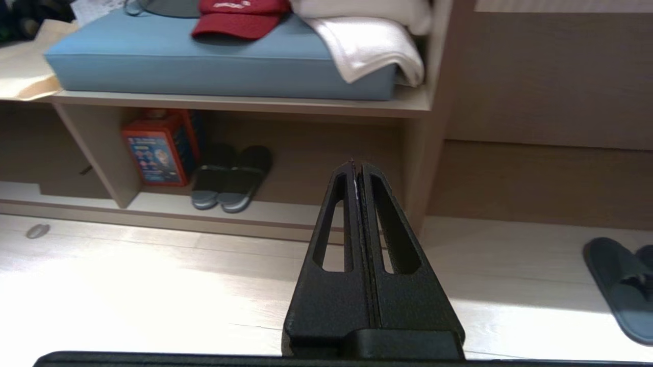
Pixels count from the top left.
will need to grip the slipper near (248,174), how wide is it
(Unit: millimetres)
Answer: about 100mm
